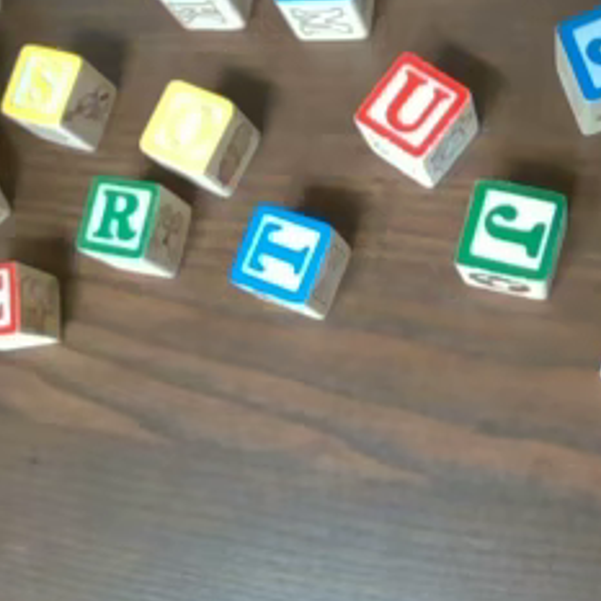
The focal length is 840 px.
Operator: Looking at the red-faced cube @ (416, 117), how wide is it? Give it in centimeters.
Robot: 3.7 centimeters.
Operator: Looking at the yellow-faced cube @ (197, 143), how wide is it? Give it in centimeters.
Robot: 3.9 centimeters.
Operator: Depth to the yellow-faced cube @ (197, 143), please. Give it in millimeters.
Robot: 311 millimeters.
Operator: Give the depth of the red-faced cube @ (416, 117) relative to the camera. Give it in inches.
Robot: 11.2 inches.
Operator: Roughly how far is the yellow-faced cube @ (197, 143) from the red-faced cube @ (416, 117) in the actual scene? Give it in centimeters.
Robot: 8.2 centimeters.
